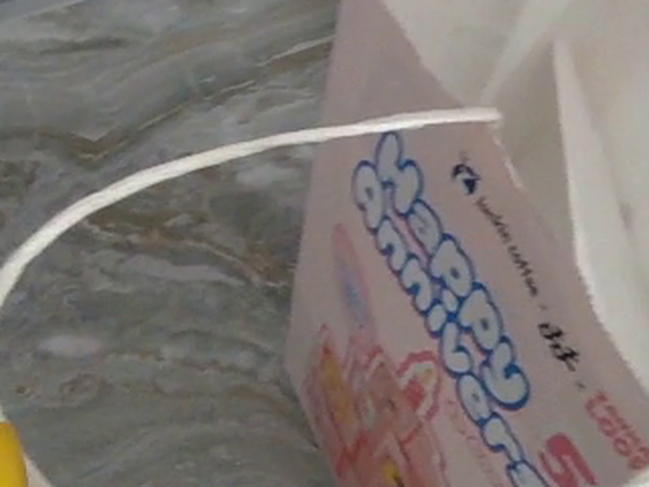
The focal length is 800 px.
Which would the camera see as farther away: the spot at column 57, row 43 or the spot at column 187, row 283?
the spot at column 57, row 43
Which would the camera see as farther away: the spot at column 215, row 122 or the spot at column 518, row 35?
the spot at column 215, row 122
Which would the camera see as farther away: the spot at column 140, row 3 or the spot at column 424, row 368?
the spot at column 140, row 3
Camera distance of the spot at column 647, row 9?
about 0.247 metres
